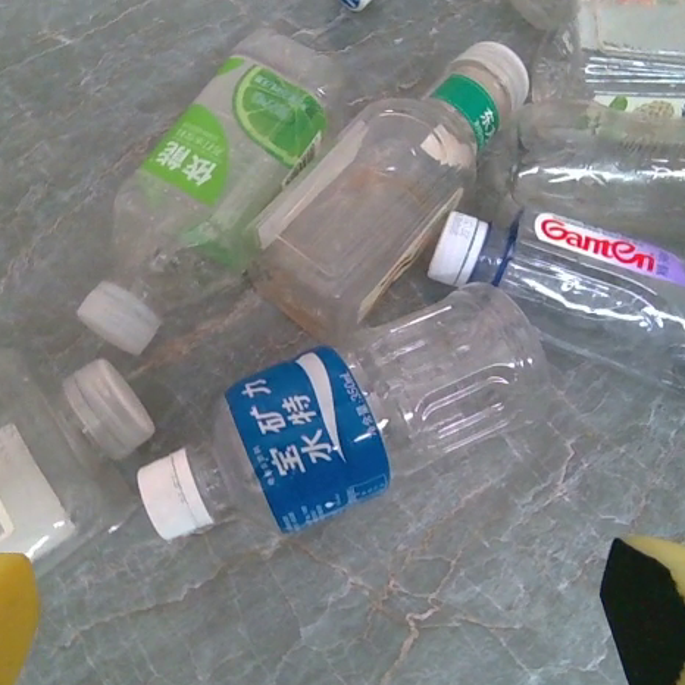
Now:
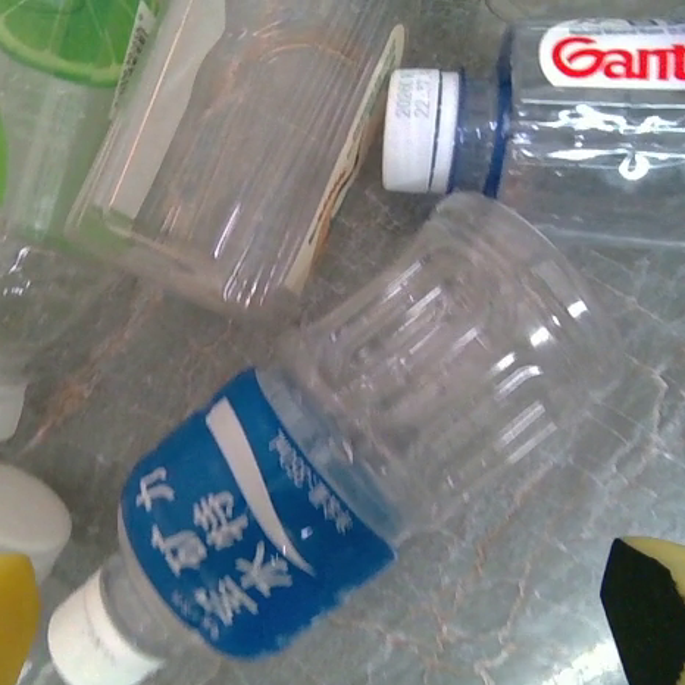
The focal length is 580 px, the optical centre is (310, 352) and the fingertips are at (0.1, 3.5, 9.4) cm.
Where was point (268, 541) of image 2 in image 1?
[325, 430]
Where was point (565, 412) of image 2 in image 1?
[513, 414]
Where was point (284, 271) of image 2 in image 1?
[362, 296]
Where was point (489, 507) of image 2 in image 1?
[442, 503]
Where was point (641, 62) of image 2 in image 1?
[586, 242]
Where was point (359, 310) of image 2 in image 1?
[407, 324]
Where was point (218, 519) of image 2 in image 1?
[298, 408]
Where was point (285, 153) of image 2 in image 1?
[370, 245]
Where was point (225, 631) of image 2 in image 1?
[278, 481]
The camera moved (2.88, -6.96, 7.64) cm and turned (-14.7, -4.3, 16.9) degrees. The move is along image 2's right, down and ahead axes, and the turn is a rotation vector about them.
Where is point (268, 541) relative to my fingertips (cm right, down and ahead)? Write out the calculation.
In image 1: (325, 430)
Lens distortion: small
Without the rotation = (325, 430) rotated by (14.7, 4.3, -16.9) degrees = (369, 268)
Shift in y = 268 - 541 = -273 px
Pixels from centre = 268 - 352 = -84 px
Depth = (focal length * move down - pixels from centre * move ahead) / shift = (580 * (-6.96) - (-84) * 7.64) / (-273) = (-4036.8 - (-641.76)) / (-273) = -3395.04 / (-273) = 12.4 cm
Right of the camera = (x - centre x) * depth / focal length = (268 - 310) * 12.4 / 580 = -0.9 cm
Down from the camera = (y - centre y) * depth / focal length = (541 - 352) * 12.4 / 580 = 4.0 cm
Offset = (right, down, depth) - fingertips = (-0.9, 4.0, 12.4) - (0.1, 3.5, 9.4) = (-1.0, 0.5, 3.0) cm
If I closed now, would that point be between the fingertips? no
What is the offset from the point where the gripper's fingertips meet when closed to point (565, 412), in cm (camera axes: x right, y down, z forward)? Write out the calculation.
In image 1: (513, 414)
Lens distortion: small
Without the rotation = (513, 414) rotated by (14.7, 4.3, -16.9) degrees = (555, 194)
Shift in y = 194 - 412 = -218 px
Pixels from centre = 194 - 352 = -158 px
Depth = (focal length * move down - pixels from centre * move ahead) / shift = (580 * (-6.96) - (-158) * 7.64) / (-218) = (-4036.8 - (-1207.12)) / (-218) = -2829.68 / (-218) = 13.0 cm
Right of the camera = (x - centre x) * depth / focal length = (565 - 310) * 13.0 / 580 = 5.7 cm
Down from the camera = (y - centre y) * depth / focal length = (412 - 352) * 13.0 / 580 = 1.3 cm
Offset = (right, down, depth) - fingertips = (5.7, 1.3, 13.0) - (0.1, 3.5, 9.4) = (5.6, -2.2, 3.6) cm
If I closed now, would that point be between the fingertips? no
